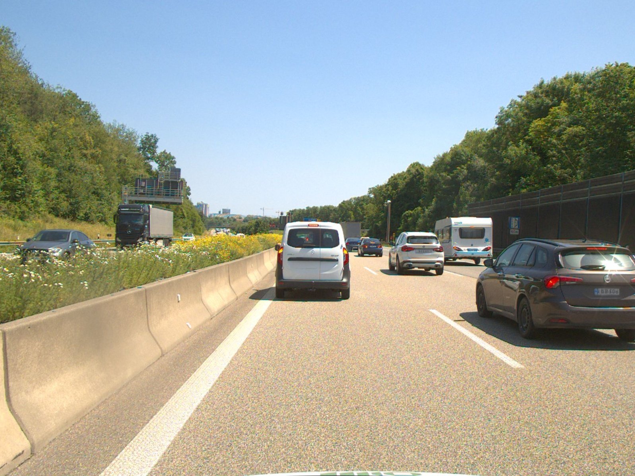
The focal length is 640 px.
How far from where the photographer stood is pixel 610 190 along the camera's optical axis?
3392 cm

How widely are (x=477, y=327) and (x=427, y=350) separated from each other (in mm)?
2546

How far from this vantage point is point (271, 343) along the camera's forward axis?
9.06m

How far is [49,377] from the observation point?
4.95 meters

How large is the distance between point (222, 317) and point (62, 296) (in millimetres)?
4791

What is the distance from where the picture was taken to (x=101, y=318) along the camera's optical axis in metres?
6.22

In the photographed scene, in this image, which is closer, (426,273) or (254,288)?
(254,288)

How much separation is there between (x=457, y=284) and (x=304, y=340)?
40.0 ft

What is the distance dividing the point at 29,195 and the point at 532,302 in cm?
7193

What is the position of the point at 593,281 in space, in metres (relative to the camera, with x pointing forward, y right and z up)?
(8.48, 3.69, -0.55)

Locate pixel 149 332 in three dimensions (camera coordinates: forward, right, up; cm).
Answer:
(779, -202, -108)

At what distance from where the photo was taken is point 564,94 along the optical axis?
58.0m

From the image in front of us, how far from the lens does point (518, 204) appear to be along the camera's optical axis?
49.1 meters

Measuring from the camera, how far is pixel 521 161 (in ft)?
170

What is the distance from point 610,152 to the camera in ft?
132

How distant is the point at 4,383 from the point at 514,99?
68.4m

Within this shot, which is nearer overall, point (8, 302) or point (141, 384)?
point (8, 302)

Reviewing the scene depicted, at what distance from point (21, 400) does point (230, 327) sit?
6.08m

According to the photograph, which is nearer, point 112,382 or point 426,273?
point 112,382

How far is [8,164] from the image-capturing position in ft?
217

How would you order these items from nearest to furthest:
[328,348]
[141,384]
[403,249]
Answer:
1. [141,384]
2. [328,348]
3. [403,249]

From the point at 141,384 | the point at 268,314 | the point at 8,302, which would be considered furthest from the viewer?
the point at 268,314

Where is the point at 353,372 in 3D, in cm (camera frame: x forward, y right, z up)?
(712, 40, -142)
